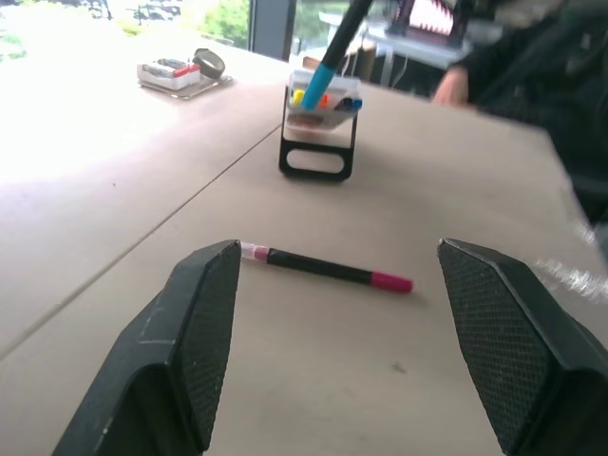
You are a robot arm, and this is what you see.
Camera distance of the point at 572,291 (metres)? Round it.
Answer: about 0.32 m
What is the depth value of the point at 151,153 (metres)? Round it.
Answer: about 0.39 m
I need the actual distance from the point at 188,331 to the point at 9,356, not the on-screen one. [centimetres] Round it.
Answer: about 20 cm
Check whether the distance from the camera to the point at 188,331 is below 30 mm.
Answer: no
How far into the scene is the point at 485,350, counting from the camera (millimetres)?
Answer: about 77 mm
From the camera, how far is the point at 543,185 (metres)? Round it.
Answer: about 0.48 m
